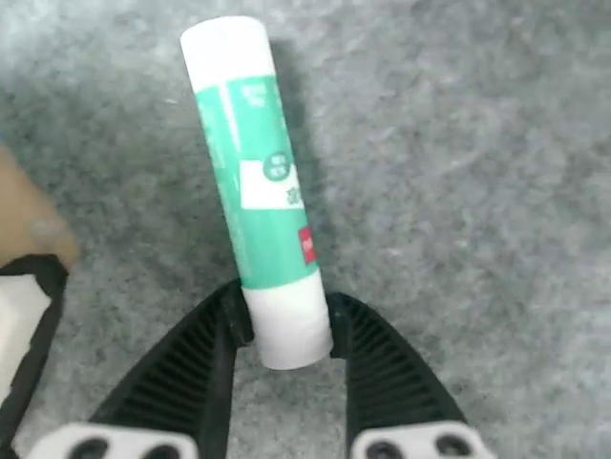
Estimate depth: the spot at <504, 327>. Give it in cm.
12.2 centimeters
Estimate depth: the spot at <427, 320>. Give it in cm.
12.2 centimeters
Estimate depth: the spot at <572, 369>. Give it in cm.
12.4 centimeters
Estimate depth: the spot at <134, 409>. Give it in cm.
8.1 centimeters
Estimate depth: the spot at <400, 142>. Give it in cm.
11.4 centimeters
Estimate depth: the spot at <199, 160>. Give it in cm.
11.6 centimeters
